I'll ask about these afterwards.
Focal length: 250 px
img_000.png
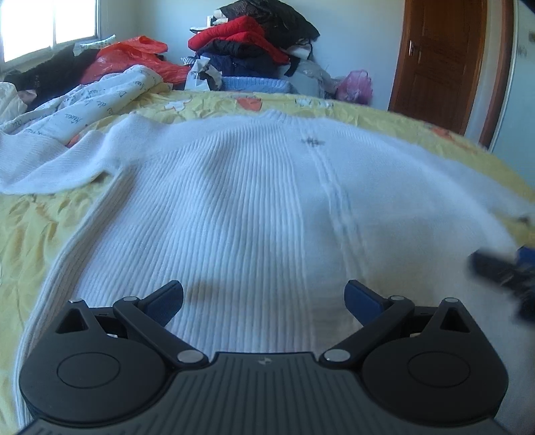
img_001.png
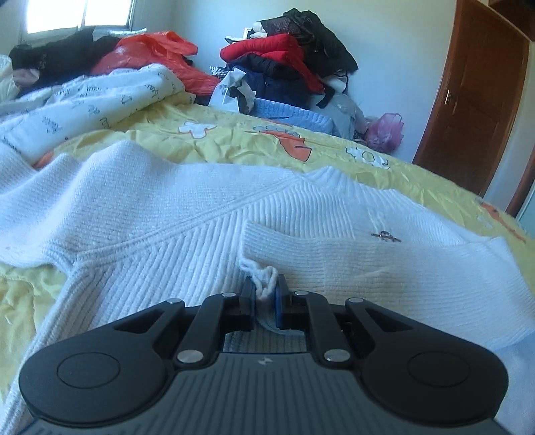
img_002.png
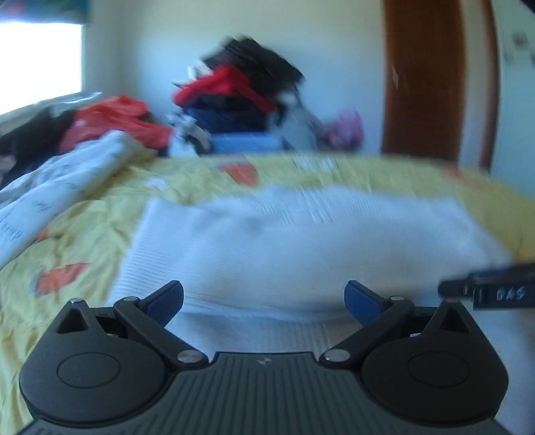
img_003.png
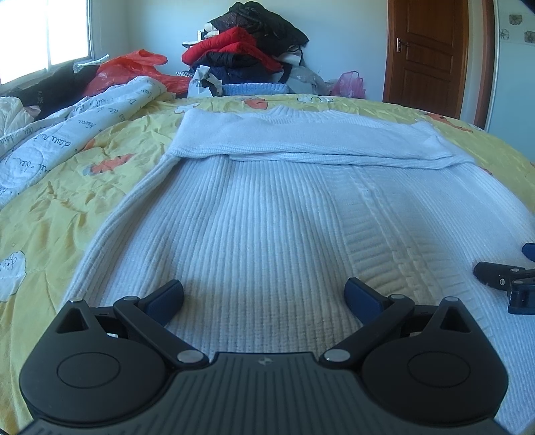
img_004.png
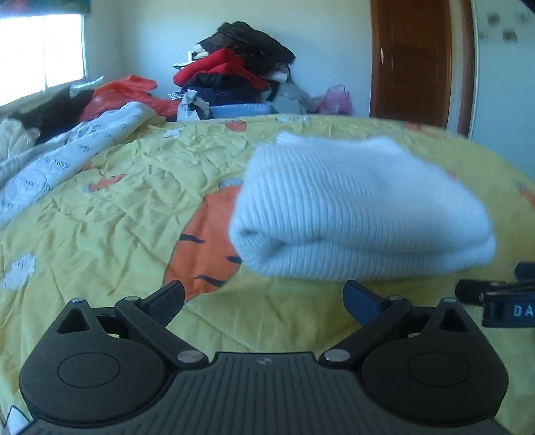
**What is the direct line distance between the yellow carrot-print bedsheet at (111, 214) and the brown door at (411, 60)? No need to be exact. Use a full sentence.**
The distance separating the yellow carrot-print bedsheet at (111, 214) and the brown door at (411, 60) is roughly 266 cm.

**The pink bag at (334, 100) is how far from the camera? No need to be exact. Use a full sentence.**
The z-distance from the camera to the pink bag at (334, 100) is 187 cm.

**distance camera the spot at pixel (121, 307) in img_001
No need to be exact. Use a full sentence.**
The spot at pixel (121, 307) in img_001 sits 11 cm from the camera.

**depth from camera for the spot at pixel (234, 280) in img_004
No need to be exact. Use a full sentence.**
The spot at pixel (234, 280) in img_004 is at a depth of 19 cm.

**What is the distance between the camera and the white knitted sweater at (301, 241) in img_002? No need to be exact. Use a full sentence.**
The camera sees the white knitted sweater at (301, 241) in img_002 at a depth of 26 cm.

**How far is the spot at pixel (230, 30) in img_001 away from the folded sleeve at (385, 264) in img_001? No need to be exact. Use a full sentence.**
The folded sleeve at (385, 264) in img_001 lies at a distance from the spot at pixel (230, 30) in img_001 of about 245 cm.

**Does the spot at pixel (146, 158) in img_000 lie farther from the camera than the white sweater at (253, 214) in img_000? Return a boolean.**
True

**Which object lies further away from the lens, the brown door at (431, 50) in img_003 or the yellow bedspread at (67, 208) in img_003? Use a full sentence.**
Ranking the brown door at (431, 50) in img_003 and the yellow bedspread at (67, 208) in img_003 by depth, the farther comes out as the brown door.

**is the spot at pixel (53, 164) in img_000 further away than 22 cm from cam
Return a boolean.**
True

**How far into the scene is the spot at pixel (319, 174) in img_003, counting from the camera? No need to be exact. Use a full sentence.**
The estimated depth of the spot at pixel (319, 174) in img_003 from the camera is 26 cm.

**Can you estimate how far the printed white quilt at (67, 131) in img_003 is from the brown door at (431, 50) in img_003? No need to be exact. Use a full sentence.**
The distance of the brown door at (431, 50) in img_003 from the printed white quilt at (67, 131) in img_003 is about 269 cm.

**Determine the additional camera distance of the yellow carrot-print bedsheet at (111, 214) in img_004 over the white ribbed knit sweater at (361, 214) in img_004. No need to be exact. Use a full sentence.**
The camera's distance to the yellow carrot-print bedsheet at (111, 214) in img_004 is greater than its distance to the white ribbed knit sweater at (361, 214) in img_004 by 12 cm.

